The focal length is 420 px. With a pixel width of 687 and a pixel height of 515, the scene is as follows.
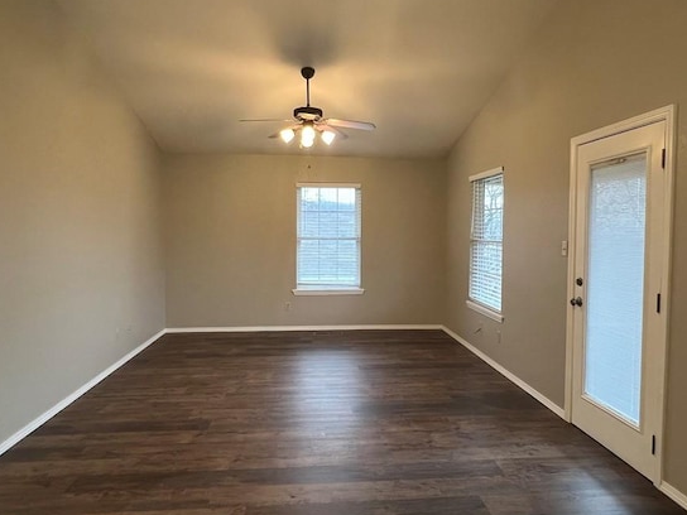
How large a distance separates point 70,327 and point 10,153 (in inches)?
59.8

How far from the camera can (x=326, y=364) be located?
462 centimetres

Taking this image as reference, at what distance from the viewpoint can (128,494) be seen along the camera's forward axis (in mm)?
2342

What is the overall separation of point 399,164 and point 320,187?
1233 mm

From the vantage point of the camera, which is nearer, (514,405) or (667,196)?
(667,196)

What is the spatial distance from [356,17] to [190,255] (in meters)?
4.00

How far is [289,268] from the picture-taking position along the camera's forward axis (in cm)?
618

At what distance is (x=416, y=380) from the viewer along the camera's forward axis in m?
4.12

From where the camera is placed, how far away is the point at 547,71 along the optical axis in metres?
3.42

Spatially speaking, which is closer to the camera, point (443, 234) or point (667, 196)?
point (667, 196)

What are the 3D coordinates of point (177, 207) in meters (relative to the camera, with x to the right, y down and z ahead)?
(-2.36, -0.71, 5.99)

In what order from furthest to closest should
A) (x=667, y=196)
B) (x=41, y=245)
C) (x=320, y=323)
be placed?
(x=320, y=323) → (x=41, y=245) → (x=667, y=196)

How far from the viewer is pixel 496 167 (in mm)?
4450

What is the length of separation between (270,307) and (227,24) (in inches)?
150

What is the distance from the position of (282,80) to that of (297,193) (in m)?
2.07

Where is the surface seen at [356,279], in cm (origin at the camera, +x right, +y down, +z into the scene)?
(20, 33, 633)

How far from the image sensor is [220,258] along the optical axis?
6079mm

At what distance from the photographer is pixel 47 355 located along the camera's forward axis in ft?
10.7

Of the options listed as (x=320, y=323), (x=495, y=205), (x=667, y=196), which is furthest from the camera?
(x=320, y=323)

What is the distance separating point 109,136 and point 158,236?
178 cm

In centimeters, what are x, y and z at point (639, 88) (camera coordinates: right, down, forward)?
(179, -102, 249)

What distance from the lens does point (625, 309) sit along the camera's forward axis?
2.65 m

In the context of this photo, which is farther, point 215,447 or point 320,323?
point 320,323
